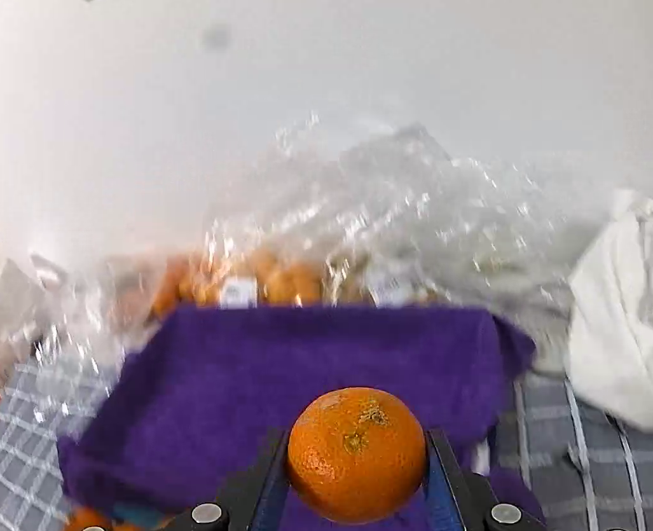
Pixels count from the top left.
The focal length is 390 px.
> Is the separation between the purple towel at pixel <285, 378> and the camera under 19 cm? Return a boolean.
false
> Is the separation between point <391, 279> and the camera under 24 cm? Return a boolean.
false
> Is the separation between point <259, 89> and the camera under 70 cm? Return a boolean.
true
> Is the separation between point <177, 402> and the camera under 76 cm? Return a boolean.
true
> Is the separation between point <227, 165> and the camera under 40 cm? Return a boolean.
false
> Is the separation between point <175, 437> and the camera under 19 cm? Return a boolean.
false
